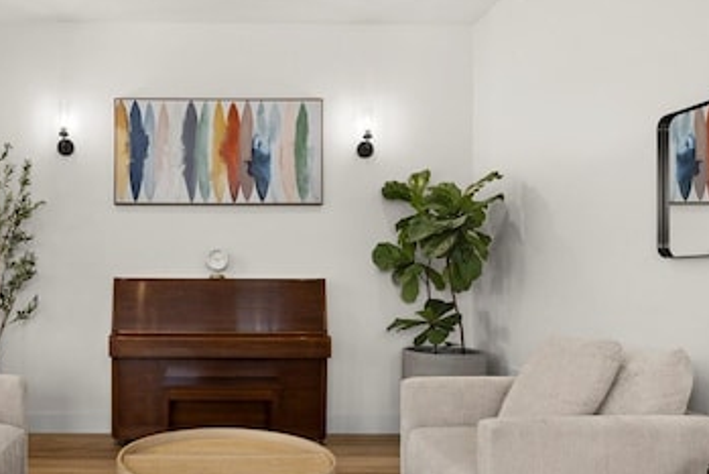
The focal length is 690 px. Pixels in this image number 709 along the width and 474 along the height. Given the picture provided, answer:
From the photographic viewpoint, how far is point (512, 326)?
13.7 ft

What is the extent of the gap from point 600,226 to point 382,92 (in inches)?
73.7

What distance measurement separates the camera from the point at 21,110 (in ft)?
14.1

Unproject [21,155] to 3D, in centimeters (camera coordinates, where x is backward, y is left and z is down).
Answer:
(-428, 216, -53)

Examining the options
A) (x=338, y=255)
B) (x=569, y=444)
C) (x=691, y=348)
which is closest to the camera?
(x=569, y=444)

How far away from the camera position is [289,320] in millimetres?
4192

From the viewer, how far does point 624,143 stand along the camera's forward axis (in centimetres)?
314

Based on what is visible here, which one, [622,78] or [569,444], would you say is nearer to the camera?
[569,444]

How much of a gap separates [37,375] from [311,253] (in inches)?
77.0

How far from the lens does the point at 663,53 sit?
9.45ft

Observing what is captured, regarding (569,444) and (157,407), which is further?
(157,407)

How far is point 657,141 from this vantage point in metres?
2.90

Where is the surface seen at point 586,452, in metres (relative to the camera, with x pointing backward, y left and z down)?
(-2.22, -0.70, 0.66)

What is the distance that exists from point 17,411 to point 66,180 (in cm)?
192

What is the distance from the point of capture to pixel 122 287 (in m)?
4.11

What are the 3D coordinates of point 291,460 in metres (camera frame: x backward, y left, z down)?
(-2.54, 0.24, 0.83)

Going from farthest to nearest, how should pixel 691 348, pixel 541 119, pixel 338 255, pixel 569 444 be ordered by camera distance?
pixel 338 255
pixel 541 119
pixel 691 348
pixel 569 444

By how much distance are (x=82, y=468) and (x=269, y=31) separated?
2913 millimetres

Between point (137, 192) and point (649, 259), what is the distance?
2953mm

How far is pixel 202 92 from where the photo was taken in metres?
4.45

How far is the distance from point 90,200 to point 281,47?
160 centimetres

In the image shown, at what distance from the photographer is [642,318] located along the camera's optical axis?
2.98 meters

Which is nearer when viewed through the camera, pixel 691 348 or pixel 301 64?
pixel 691 348
